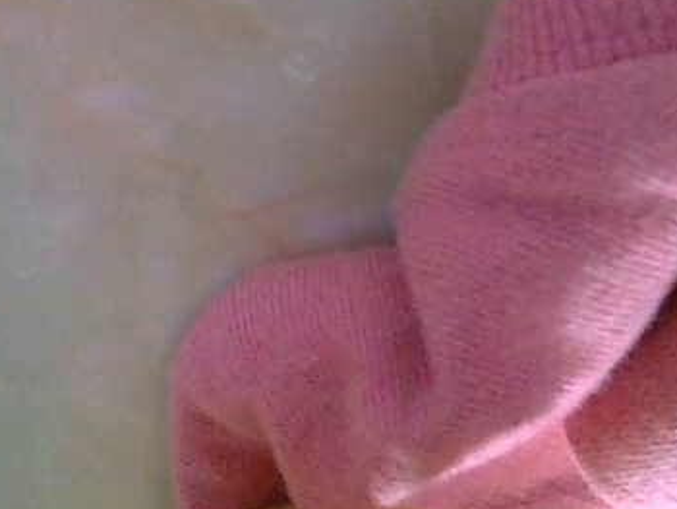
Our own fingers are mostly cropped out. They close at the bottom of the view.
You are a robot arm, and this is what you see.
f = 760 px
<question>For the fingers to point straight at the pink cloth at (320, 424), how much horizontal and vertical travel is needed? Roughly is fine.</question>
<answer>0.00m to the left, then 0.02m up</answer>
